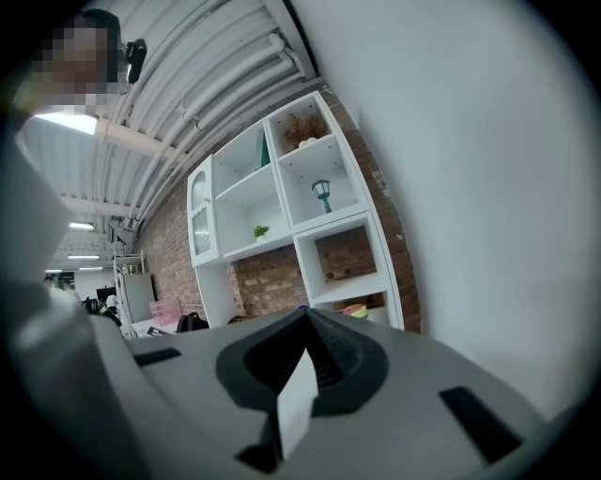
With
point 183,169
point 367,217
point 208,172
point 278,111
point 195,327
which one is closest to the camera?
point 367,217

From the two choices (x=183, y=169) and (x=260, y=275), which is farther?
(x=183, y=169)

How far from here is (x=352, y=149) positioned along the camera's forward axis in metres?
0.769

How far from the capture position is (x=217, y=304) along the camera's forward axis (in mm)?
802

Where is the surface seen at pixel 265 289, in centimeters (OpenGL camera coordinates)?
(-26.6, -35.1, -93.1)

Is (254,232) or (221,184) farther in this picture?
(221,184)

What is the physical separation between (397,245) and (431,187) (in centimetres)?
38.9

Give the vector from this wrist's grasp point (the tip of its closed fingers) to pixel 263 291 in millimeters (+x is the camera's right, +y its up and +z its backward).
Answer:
(-275, -314, -828)

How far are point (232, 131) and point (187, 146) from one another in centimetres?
52.7

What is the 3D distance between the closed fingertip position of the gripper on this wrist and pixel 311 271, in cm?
45.5

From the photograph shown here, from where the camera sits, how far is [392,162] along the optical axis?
53.9 centimetres

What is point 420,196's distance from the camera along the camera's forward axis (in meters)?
0.428

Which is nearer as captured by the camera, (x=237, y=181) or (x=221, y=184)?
(x=221, y=184)

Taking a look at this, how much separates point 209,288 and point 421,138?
1251mm

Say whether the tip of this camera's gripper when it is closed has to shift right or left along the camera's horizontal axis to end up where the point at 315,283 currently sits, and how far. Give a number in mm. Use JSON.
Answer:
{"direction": "right", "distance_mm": 52}

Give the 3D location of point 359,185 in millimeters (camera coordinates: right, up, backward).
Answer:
(185, 179, -439)

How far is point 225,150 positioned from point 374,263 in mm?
1097

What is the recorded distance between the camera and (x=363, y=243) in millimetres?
729

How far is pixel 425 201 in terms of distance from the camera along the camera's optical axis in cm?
40.0

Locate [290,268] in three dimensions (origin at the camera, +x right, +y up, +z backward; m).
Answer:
(-0.082, -0.188, -0.872)

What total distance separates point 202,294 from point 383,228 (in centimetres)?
112.7

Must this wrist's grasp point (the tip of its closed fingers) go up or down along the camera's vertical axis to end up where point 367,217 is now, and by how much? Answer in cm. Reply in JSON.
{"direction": "up", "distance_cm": 12.0}

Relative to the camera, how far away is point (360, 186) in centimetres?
43.9

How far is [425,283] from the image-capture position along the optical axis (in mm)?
517

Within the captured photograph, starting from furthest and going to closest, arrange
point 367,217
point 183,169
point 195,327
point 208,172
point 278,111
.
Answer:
point 183,169, point 195,327, point 208,172, point 278,111, point 367,217

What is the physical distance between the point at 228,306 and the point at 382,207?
1.168 meters

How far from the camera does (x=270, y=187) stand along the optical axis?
0.751 meters
